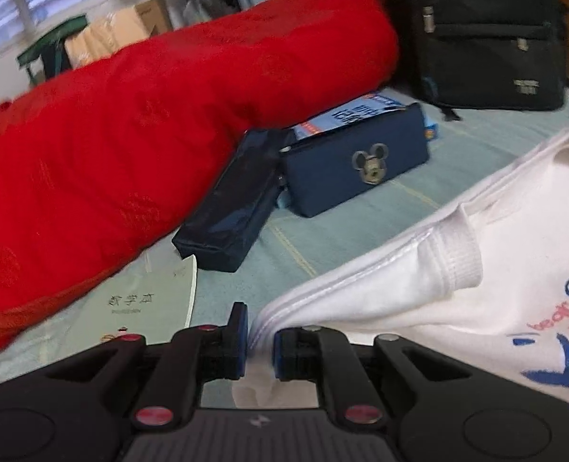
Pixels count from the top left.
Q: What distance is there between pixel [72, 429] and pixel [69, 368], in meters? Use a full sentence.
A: Pixel [72, 429] and pixel [69, 368] are 0.021 metres apart.
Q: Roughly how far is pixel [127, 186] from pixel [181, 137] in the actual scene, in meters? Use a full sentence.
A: The distance separating pixel [127, 186] and pixel [181, 137] is roughly 0.095 metres.
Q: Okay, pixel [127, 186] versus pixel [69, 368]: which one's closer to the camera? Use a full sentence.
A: Looking at pixel [127, 186] and pixel [69, 368], the camera sits closer to pixel [69, 368].
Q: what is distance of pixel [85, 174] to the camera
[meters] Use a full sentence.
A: From where the picture was taken, pixel [85, 174] is about 0.409 metres away.
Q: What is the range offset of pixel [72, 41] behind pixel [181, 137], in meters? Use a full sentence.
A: The depth offset of pixel [72, 41] relative to pixel [181, 137] is 0.765 metres.
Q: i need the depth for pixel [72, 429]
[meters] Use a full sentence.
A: The depth at pixel [72, 429] is 0.049 metres.
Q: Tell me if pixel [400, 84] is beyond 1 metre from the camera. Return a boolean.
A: False
